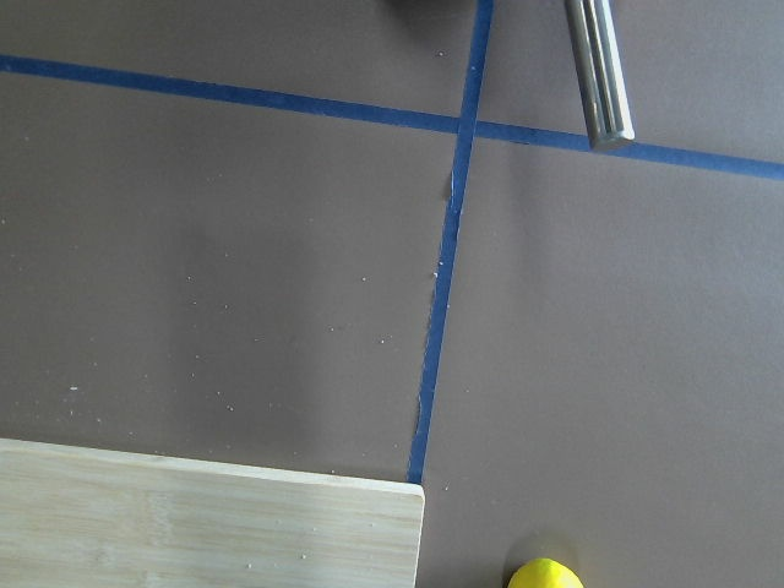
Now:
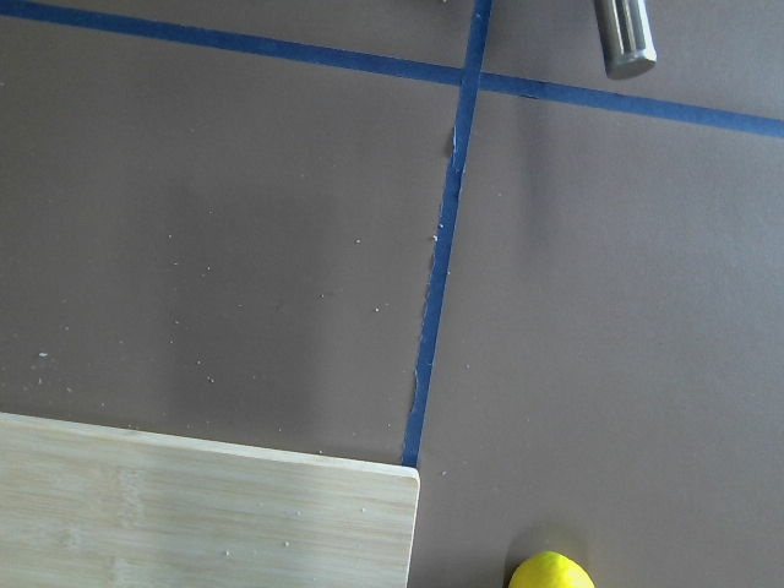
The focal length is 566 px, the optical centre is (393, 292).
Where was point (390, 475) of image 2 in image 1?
[397, 493]
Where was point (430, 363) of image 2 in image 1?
[433, 389]
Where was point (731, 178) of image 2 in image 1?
[709, 214]
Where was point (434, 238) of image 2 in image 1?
[434, 274]
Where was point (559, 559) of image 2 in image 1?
[552, 565]
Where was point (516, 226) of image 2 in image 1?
[510, 262]
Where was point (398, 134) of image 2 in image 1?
[400, 179]
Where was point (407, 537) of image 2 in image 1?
[413, 548]
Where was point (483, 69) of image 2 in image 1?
[478, 118]
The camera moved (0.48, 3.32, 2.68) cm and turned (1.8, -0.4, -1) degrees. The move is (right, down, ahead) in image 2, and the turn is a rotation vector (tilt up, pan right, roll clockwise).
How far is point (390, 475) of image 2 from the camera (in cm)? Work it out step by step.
Match in image 1: (397, 493)
Lens distortion: small
Corrected for the turn = (397, 493) rotated by (-1.8, 0.4, 1) degrees = (397, 513)
Shift in y = 513 − 475 = 38 px
Pixels from centre = 513 − 292 = 221 px
Depth = (focal length × move down − pixels from centre × move ahead) / shift = (566 × 3.32 − 221 × 2.68) / 38 = (1879.12 − 592.28) / 38 = 1286.84 / 38 = 33.9 cm
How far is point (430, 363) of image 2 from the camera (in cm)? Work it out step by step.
Match in image 1: (433, 389)
Lens distortion: small
Corrected for the turn = (433, 389) rotated by (-1.8, 0.4, 1) degrees = (435, 408)
Shift in y = 408 − 363 = 45 px
Pixels from centre = 408 − 292 = 116 px
Depth = (focal length × move down − pixels from centre × move ahead) / shift = (566 × 3.32 − 116 × 2.68) / 45 = (1879.12 − 310.88) / 45 = 1568.24 / 45 = 34.8 cm
